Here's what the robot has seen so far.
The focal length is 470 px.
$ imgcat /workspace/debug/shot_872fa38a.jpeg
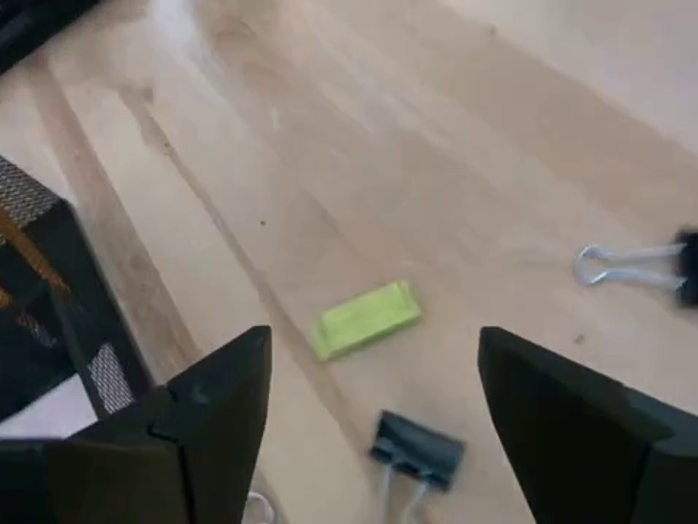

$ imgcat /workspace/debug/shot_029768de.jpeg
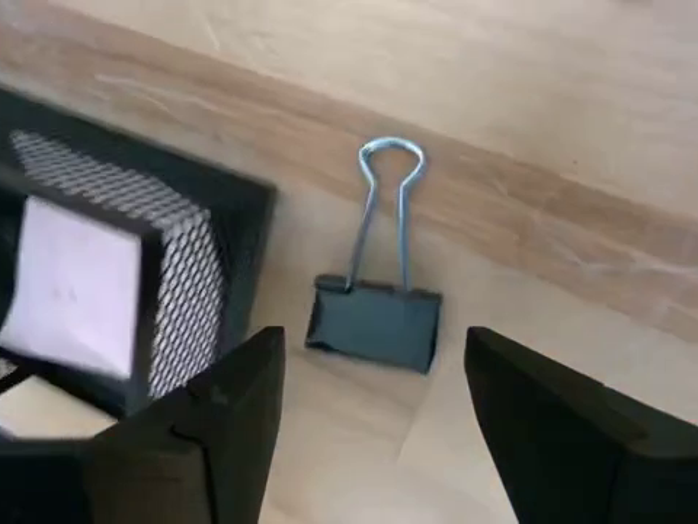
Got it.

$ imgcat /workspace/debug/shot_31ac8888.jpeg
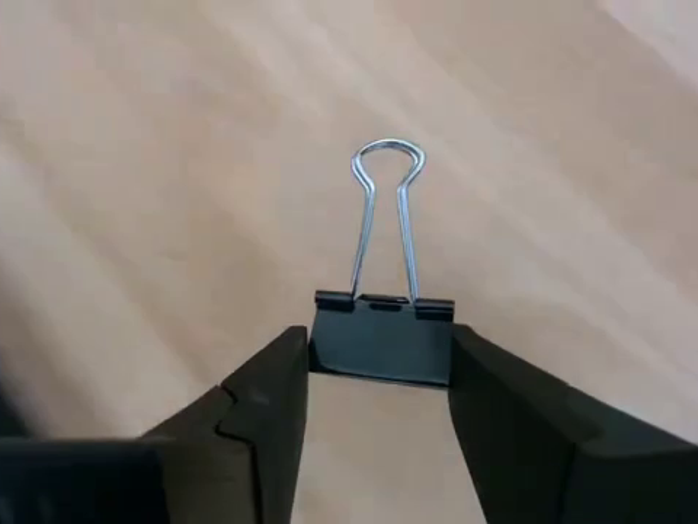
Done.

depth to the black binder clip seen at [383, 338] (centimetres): 10.3
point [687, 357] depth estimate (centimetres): 14.4
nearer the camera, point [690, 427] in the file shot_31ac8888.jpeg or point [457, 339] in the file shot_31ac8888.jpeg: point [457, 339] in the file shot_31ac8888.jpeg
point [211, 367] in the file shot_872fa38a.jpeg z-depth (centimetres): 8.0
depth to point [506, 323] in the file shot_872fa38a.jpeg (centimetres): 19.6
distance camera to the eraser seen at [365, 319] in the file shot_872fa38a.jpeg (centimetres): 20.9
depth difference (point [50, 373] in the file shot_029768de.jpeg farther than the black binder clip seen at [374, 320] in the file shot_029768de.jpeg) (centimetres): 4.4
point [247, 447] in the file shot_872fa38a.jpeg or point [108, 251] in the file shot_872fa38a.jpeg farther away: point [108, 251] in the file shot_872fa38a.jpeg
